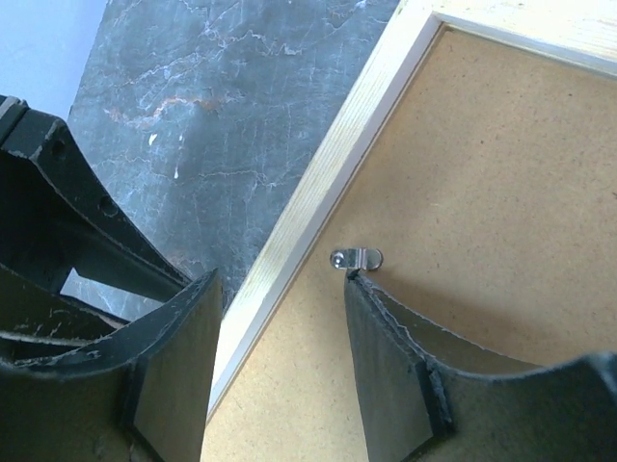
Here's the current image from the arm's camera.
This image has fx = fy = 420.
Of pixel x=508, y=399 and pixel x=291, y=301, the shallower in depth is pixel x=508, y=399.
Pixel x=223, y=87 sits 24.3cm from the camera.
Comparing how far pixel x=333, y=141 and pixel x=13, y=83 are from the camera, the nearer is pixel x=333, y=141.
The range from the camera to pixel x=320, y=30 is 19.8cm.
